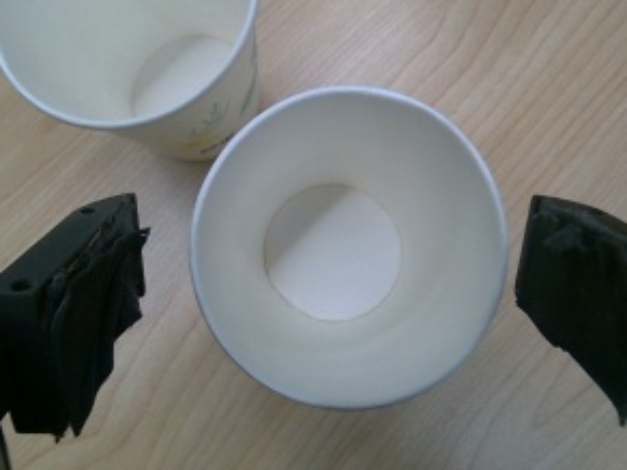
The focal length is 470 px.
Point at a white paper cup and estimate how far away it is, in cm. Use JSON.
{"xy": [351, 230], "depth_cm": 18.3}
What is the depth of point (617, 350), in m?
0.073
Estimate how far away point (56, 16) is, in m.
0.142
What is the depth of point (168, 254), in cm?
18.8
